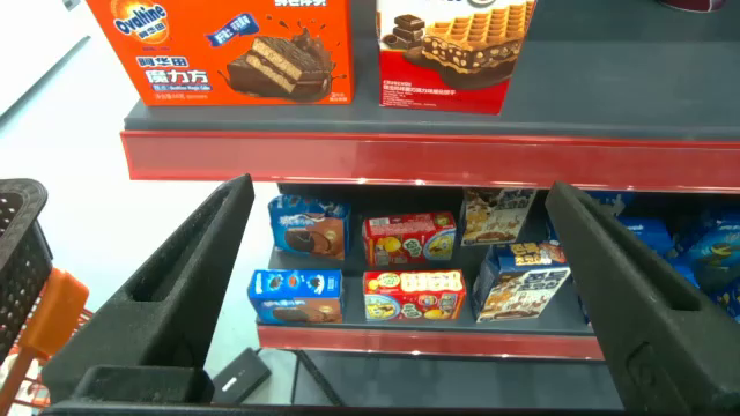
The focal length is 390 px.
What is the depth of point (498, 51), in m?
0.238
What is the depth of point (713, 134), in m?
0.275
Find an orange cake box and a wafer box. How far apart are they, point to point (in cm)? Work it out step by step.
Orange cake box: at (227, 52), depth ≈ 25.1 cm
Wafer box: at (451, 41), depth ≈ 23.6 cm
Offset across the image ≈ 14.4 cm
Depth offset = 25.1 − 23.6 = 1.5 cm
Straight-line distance = √(offset across the image² + depth offset²) = √(14.4² + 1.5²) = 14.5 cm
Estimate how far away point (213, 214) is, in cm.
10.5
